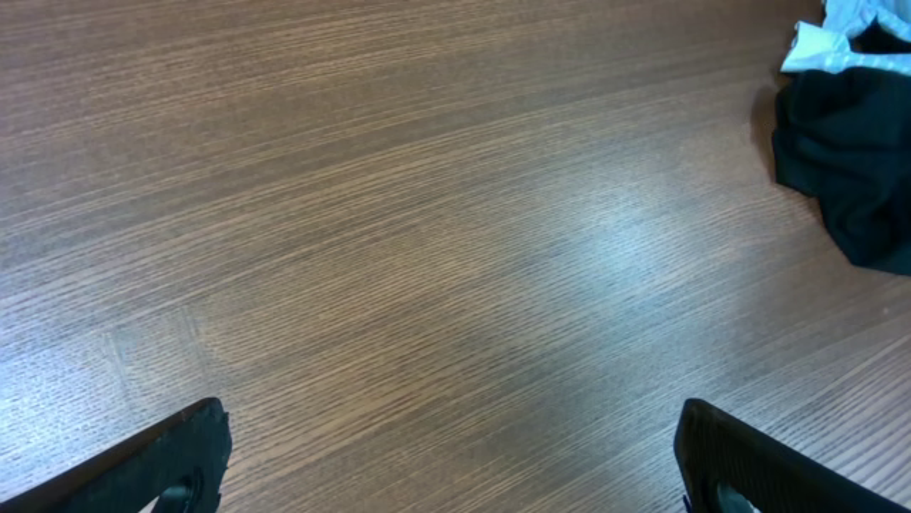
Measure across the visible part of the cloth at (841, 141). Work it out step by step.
Real size ≈ 14.3 cm
Edges: (841, 73), (841, 250)
Size in pixels = 250 − 73 = 177 px
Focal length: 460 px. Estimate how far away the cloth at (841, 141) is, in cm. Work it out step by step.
Depth = focal length × real size ÷ size in pixels = 460 × 14.3 ÷ 177 = 37.2 cm
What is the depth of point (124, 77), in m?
0.25
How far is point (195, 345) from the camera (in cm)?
23.9
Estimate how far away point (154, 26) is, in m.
0.26
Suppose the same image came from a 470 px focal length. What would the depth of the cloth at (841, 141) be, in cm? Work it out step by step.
Depth = focal length × real size ÷ size in pixels = 470 × 14.3 ÷ 177 = 38.0 cm
